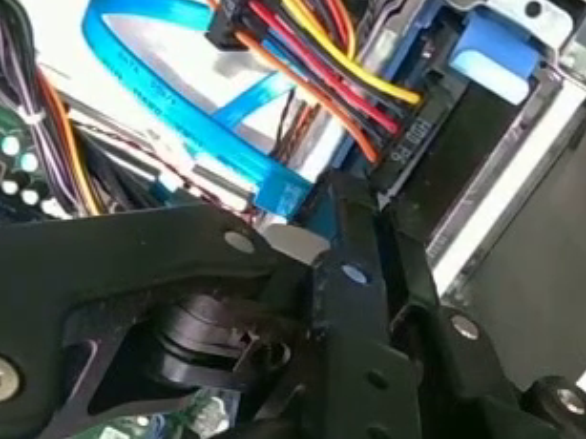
- Which is the more distant of the surface at (54, 285) and the surface at (58, 126)?
= surface at (58, 126)
- What is the distance between the camera and the surface at (201, 92), in inches? Leave out the unit.
= 12.8
- Please determine how far apart the surface at (54, 285) and the surface at (289, 436) are. (in inches) Leave out the unit.
= 1.2
- Which lies at the greater depth: the surface at (289, 436) or the surface at (289, 159)?
= surface at (289, 159)
- Depth estimate for the surface at (306, 405), please. (in inches) Leave out the unit.
= 3.5
- Estimate the distance from the camera to the surface at (535, 81). (in inches) Leave out the unit.
= 6.3
- how far is it the surface at (201, 92) to the surface at (306, 405)
(in inches) Leave out the unit.
= 9.9
